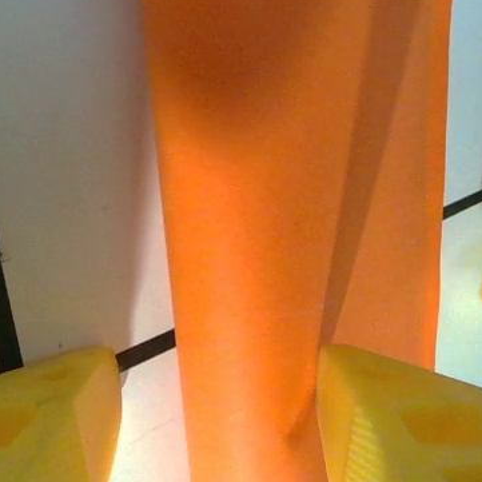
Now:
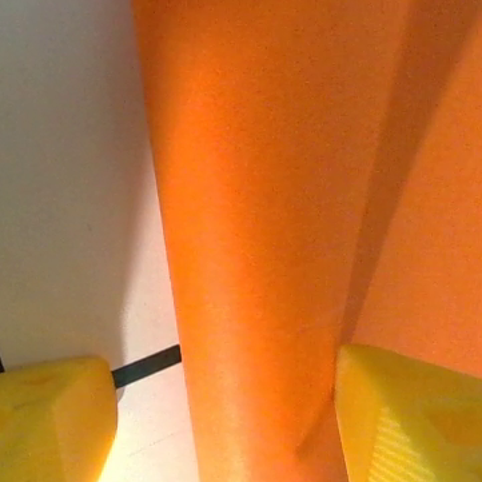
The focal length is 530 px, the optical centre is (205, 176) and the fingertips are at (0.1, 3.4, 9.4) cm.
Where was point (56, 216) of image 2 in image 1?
[73, 197]
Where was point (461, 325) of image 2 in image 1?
[409, 319]
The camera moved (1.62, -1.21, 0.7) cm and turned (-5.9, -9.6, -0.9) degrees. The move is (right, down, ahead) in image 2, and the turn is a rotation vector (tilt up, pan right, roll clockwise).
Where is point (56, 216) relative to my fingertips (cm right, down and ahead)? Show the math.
Same point in image 1: (73, 197)
Lens distortion: small
Corrected for the turn = (73, 197) rotated by (5.9, 9.6, 0.9) degrees = (164, 141)
Shift in x = 164 - 56 = 108 px
Pixels from centre = 164 - 205 = -41 px
Depth = (focal length × move right - pixels from centre × move ahead) / shift = (530 × 1.62 - (-41) × 0.7) / 108 = (858.6 - (-28.7)) / 108 = 887.3 / 108 = 8.2 cm
Right of the camera = (x - centre x) × depth / focal length = (56 - 205) × 8.2 / 530 = -2.3 cm
Down from the camera = (y - centre y) × depth / focal length = (216 - 176) × 8.2 / 530 = 0.6 cm
Offset = (right, down, depth) - fingertips = (-2.3, 0.6, 8.2) - (0.1, 3.4, 9.4) = (-2.4, -2.8, -1.2) cm
If I closed now, would that point be between the fingertips? no
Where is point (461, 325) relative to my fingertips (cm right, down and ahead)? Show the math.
Same point in image 1: (409, 319)
Lens distortion: small
Corrected for the turn = (409, 319) rotated by (5.9, 9.6, 0.9) degrees = (511, 275)
Shift in x = 511 - 461 = 50 px
Pixels from centre = 511 - 205 = 306 px
Depth = (focal length × move right - pixels from centre × move ahead) / shift = (530 × 1.62 - 306 × 0.7) / 50 = (858.6 - 214.2) / 50 = 644.4 / 50 = 12.9 cm
Right of the camera = (x - centre x) × depth / focal length = (461 - 205) × 12.9 / 530 = 6.2 cm
Down from the camera = (y - centre y) × depth / focal length = (325 - 176) × 12.9 / 530 = 3.6 cm
Offset = (right, down, depth) - fingertips = (6.2, 3.6, 12.9) - (0.1, 3.4, 9.4) = (6.1, 0.2, 3.5) cm
If I closed now, would that point be between the fingertips? no
